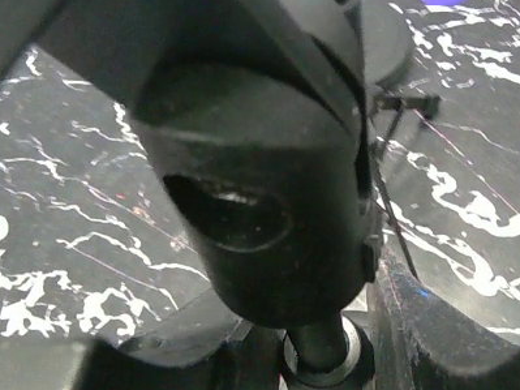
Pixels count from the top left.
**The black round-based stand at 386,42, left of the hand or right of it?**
The black round-based stand at 386,42? right.

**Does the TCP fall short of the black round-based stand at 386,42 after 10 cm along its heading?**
Yes

